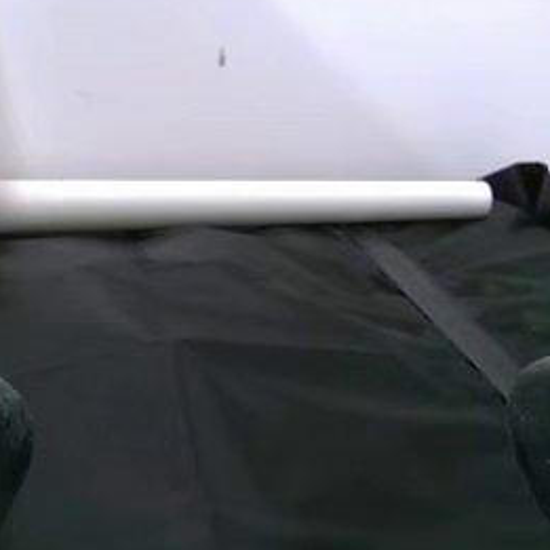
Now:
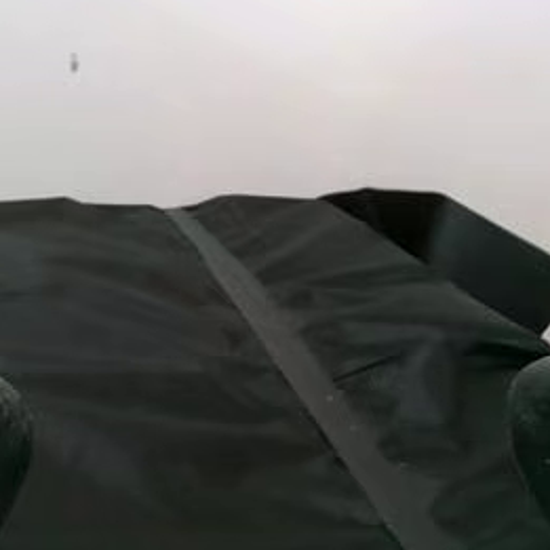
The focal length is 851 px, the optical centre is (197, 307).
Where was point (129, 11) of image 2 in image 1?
[278, 1]
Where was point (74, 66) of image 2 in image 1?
[222, 59]
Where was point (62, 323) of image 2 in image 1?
[235, 309]
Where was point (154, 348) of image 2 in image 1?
[334, 334]
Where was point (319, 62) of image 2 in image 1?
[469, 47]
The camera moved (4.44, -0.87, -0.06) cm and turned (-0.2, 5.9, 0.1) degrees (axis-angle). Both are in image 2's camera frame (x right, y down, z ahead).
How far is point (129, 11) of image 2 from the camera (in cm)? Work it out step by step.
In image 1: (278, 1)
Lens distortion: small
Without the rotation = (278, 1) rotated by (0.2, -5.9, -0.1) degrees = (190, -1)
Disparity in x = 190 − 129 = 61 px
Pixels from centre = 190 − 197 = -7 px
Depth = (focal length × move right − pixels from centre × move ahead) ÷ disparity = (851 × 4.44 − (-7) × (-0.06)) ÷ 61 = (3778.44 − 0.42) ÷ 61 = 3778.02 ÷ 61 = 61.9 cm
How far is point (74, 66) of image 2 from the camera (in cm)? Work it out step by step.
In image 1: (222, 59)
Lens distortion: small
Without the rotation = (222, 59) rotated by (0.2, -5.9, -0.1) degrees = (134, 55)
Disparity in x = 134 − 74 = 60 px
Pixels from centre = 134 − 197 = -63 px
Depth = (focal length × move right − pixels from centre × move ahead) ÷ disparity = (851 × 4.44 − (-63) × (-0.06)) ÷ 60 = (3778.44 − 3.78) ÷ 60 = 3774.66 ÷ 60 = 62.9 cm
